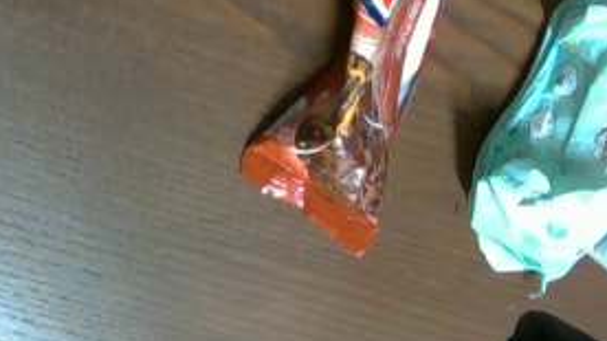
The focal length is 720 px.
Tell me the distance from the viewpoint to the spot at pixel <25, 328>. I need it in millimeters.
249 mm.
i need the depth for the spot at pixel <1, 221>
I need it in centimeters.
23.5 cm.
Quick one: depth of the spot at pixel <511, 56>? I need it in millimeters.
288 mm.
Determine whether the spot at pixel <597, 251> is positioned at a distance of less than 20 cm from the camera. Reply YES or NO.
NO.
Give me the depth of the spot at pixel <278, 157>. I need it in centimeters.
25.1 cm.
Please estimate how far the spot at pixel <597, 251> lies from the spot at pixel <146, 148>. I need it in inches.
6.8 in.
